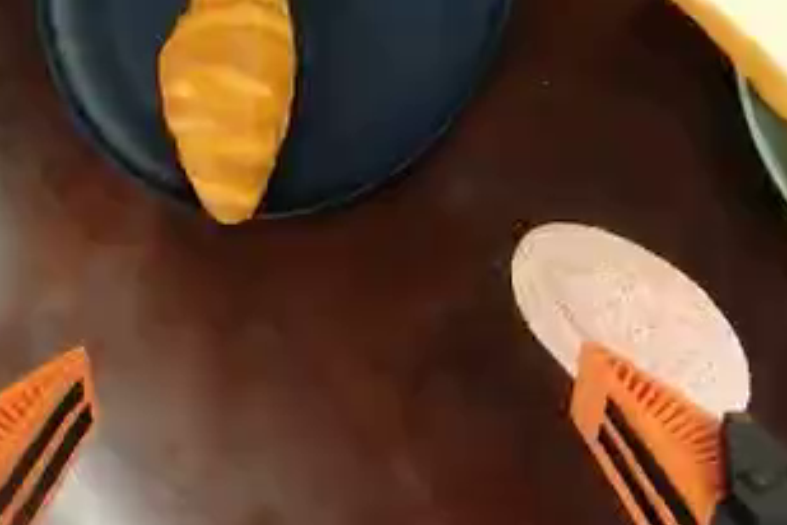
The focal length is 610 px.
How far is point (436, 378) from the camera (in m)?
0.314
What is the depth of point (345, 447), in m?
0.324
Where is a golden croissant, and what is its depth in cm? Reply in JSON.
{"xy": [233, 47], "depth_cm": 28.3}
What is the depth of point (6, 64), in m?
0.366
